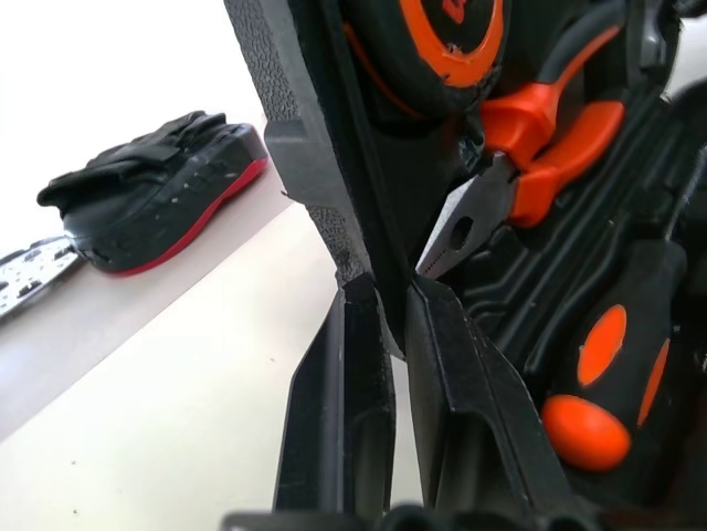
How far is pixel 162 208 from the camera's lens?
10.35 inches

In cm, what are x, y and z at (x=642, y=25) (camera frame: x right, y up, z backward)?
(10.5, 8.9, -15.9)

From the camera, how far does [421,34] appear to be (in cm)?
8.1

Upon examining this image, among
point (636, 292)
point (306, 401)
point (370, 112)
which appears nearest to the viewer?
point (306, 401)

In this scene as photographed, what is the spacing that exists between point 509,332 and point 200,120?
0.270 m

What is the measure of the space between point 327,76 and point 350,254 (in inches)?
1.55

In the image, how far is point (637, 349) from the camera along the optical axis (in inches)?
4.29

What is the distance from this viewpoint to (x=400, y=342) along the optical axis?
0.318ft

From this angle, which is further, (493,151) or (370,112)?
(493,151)

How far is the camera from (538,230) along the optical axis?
0.136 meters

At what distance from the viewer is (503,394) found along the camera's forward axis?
0.063 meters

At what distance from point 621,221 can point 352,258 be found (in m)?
0.095

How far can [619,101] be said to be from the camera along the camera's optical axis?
0.160 meters

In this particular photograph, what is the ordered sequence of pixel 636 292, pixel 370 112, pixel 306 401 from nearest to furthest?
pixel 306 401, pixel 370 112, pixel 636 292

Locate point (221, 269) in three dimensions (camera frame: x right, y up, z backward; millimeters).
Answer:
(-73, -1, -243)

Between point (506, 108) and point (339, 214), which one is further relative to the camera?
point (506, 108)

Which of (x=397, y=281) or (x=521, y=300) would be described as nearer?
(x=397, y=281)

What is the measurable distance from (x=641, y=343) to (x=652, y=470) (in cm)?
3.0

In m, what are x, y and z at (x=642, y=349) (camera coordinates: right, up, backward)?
(0.072, -0.020, -0.109)

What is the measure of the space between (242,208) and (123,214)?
0.072 m

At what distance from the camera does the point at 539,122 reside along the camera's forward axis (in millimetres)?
127

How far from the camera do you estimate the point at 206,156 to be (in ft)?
0.919

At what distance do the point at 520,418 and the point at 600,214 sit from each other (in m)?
0.104
